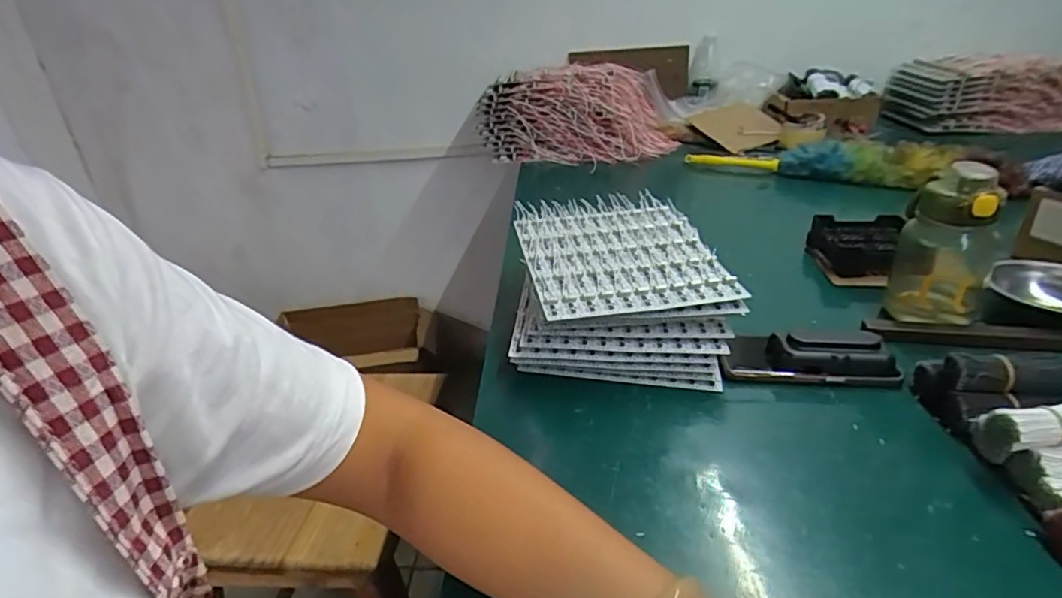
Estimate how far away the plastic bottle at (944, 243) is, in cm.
61.0
